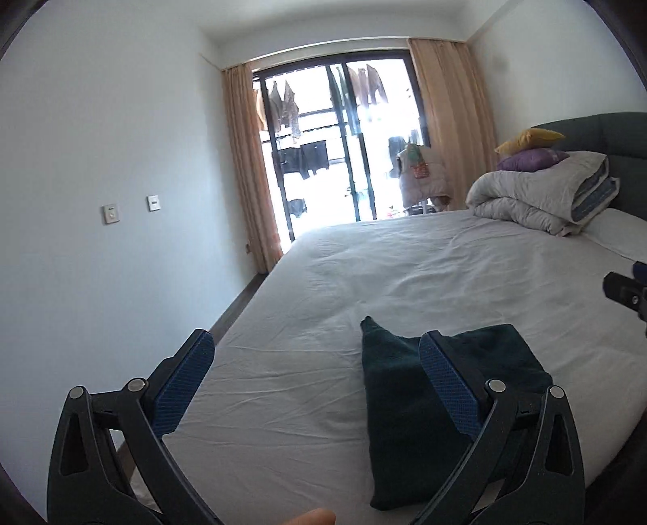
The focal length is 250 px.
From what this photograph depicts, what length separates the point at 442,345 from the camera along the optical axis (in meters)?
0.092

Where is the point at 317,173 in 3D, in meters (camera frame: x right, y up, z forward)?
(0.015, 0.965, 2.576)

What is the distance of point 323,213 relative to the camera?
2.737m

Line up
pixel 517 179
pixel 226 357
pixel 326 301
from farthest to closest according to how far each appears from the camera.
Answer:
pixel 517 179 → pixel 326 301 → pixel 226 357

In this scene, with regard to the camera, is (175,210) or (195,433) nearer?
(195,433)

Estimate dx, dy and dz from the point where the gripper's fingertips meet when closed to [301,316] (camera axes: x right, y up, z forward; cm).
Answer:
(-3.3, -8.6, 42.3)

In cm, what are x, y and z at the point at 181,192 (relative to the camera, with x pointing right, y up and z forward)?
(-82.6, 42.9, 132.7)

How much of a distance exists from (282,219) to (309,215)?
12.78 inches

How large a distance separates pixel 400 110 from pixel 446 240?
2108 millimetres

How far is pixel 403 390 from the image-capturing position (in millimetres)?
267

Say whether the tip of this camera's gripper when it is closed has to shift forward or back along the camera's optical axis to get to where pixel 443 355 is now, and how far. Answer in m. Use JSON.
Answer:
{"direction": "back", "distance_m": 0.045}

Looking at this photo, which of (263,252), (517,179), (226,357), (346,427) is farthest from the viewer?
(263,252)

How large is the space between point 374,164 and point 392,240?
1752 millimetres

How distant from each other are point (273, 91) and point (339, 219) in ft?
5.414

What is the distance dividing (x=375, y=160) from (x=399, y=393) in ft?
8.508

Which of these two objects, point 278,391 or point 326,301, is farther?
point 326,301

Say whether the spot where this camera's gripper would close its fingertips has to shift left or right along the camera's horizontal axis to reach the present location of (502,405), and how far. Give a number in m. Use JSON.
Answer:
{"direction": "right", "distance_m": 0.060}

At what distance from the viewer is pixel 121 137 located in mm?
803

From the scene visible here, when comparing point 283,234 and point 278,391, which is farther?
point 283,234

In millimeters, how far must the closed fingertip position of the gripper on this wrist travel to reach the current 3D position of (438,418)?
216

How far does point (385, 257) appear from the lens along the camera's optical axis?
852 millimetres

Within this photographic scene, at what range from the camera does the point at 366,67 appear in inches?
82.07

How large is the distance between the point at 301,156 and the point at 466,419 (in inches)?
107.57

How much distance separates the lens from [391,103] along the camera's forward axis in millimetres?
2236

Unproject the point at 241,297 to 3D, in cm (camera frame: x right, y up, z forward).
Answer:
(-61.0, -28.3, 196.7)

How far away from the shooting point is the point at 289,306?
2.007 ft

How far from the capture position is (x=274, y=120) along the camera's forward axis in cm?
234.8
